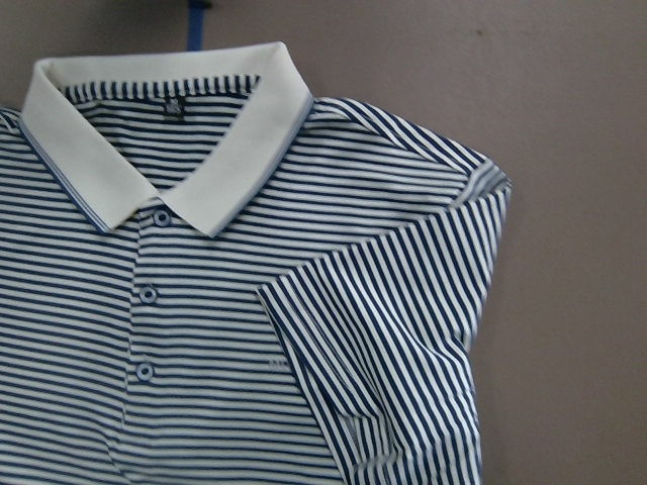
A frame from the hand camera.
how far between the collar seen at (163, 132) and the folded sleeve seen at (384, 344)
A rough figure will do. Roughly 198 millimeters.
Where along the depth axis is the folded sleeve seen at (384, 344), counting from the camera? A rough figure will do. 279 millimeters from the camera.
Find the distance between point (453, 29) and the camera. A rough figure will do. 307 millimeters from the camera.
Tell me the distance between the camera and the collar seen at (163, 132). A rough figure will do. 310 millimeters from the camera.
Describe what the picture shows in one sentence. A navy-and-white striped polo shirt with a white collar lies on a plain brownish surface, with one sleeve folded across its front.
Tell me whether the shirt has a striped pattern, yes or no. Yes, it is striped.
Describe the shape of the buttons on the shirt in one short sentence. The buttons are round.
